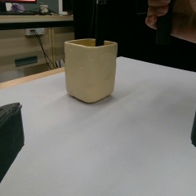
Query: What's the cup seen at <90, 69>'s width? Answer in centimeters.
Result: Something like 9.9 cm.
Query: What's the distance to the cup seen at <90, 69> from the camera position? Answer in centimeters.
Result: I'd say 31.0 cm.
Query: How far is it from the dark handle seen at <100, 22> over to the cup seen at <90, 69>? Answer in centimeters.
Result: It comes to 8.8 cm.
